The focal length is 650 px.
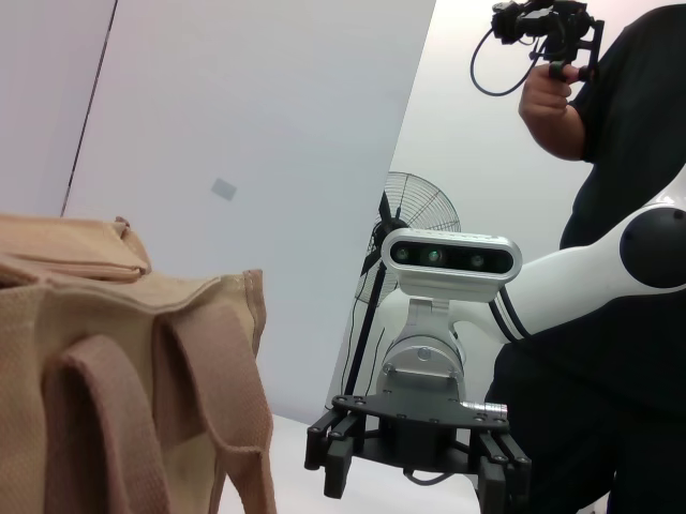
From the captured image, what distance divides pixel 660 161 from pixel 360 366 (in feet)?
7.008

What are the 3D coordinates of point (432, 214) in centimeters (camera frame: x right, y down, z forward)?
(41.3, -19.4, 279.2)

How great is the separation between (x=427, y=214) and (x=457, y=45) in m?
0.706

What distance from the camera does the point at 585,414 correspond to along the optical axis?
871 millimetres

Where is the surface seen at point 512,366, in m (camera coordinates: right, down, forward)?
(0.257, 0.155, 0.952)

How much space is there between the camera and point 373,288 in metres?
2.780

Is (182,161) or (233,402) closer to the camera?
(233,402)

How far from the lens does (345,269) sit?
0.842m

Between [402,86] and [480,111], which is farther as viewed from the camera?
[480,111]

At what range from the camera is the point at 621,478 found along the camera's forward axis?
0.861 m

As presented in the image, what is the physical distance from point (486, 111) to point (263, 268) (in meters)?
2.112

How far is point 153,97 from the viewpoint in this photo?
0.843 metres

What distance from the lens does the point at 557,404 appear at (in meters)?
0.896

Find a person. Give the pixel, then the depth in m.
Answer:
(611, 214), 0.872 m

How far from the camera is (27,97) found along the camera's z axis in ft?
2.356

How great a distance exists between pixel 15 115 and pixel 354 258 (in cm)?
42.0

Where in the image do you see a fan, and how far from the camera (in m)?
(414, 214), 2.797 m

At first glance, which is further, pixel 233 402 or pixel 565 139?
pixel 565 139

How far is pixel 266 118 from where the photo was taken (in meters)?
0.830
